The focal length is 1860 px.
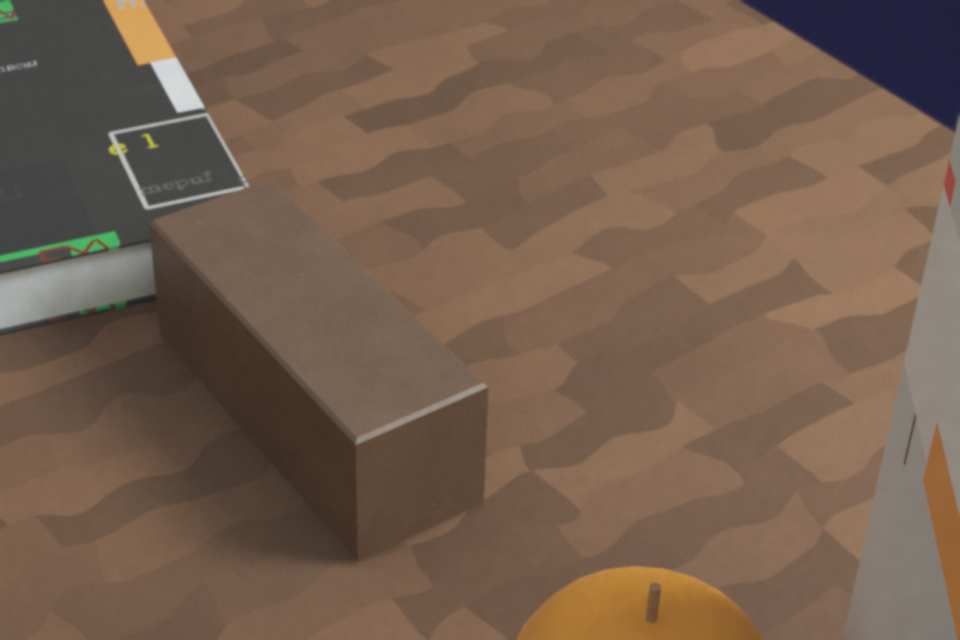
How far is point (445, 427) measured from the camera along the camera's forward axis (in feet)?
1.586

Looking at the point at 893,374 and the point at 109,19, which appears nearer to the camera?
the point at 893,374

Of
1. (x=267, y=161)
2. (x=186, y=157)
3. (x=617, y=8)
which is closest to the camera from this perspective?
(x=186, y=157)

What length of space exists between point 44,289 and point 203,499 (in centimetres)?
9.6

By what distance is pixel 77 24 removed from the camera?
2.173 feet

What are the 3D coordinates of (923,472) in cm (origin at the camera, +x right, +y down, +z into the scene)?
(8.7, 3.0, 36.3)

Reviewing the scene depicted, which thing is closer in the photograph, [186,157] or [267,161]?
[186,157]

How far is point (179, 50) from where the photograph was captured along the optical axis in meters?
0.696

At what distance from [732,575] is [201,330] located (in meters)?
0.165

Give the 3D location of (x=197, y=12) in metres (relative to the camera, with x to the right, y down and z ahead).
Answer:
(-0.109, -0.119, 0.718)

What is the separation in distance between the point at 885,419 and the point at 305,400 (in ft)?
0.575

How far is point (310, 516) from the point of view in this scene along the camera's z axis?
507mm

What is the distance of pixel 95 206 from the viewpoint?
22.69 inches

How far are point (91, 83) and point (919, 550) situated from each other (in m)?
0.368

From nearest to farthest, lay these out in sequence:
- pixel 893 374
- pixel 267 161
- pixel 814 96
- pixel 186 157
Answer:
1. pixel 893 374
2. pixel 186 157
3. pixel 267 161
4. pixel 814 96

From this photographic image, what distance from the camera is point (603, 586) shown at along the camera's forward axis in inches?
16.28

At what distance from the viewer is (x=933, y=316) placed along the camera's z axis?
14.18 inches

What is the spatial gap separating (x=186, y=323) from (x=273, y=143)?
0.414ft

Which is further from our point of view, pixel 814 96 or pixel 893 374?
pixel 814 96

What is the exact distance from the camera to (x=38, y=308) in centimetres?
56.5

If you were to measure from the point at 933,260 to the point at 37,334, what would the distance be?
301 millimetres

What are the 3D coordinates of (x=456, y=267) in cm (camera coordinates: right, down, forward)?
(-0.8, -1.7, 59.6)

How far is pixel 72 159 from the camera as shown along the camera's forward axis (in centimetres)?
59.6
